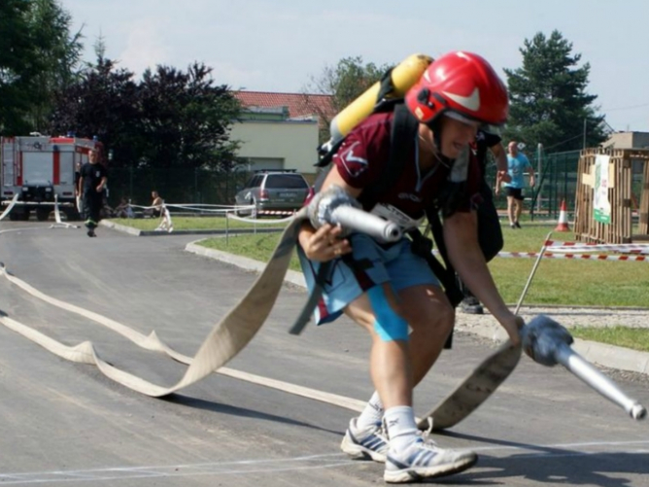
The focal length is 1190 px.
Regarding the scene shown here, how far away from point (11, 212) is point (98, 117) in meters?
9.01

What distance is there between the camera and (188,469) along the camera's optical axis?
16.5 feet

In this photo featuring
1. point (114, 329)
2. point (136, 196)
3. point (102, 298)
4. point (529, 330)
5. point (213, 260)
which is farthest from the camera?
point (136, 196)

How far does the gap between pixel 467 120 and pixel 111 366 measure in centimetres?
375

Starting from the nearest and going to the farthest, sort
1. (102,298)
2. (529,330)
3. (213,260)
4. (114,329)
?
1. (529,330)
2. (114,329)
3. (102,298)
4. (213,260)

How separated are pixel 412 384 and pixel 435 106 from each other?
115cm

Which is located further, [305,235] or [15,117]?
[15,117]

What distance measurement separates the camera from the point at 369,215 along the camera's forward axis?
439cm

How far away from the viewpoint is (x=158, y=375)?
25.3 ft

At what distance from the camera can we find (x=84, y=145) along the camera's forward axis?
4168 cm

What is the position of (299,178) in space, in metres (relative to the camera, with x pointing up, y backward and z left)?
(2.18, -39.97, 0.83)

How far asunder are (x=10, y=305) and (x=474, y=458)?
8.48 m

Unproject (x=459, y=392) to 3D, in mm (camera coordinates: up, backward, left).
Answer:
(-689, -5559, -624)

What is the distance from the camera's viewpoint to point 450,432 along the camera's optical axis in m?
5.90

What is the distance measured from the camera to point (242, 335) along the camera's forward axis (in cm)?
531

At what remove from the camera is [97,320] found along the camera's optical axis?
10566 millimetres

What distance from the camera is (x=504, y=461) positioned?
5.24 m

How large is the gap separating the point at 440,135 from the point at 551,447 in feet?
5.75

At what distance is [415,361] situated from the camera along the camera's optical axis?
5.16 m

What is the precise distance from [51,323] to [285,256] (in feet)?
20.3

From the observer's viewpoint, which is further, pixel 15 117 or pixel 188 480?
pixel 15 117

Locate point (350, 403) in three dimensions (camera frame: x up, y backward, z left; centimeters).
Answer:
(-87, -653, -14)

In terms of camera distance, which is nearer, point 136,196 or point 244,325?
point 244,325
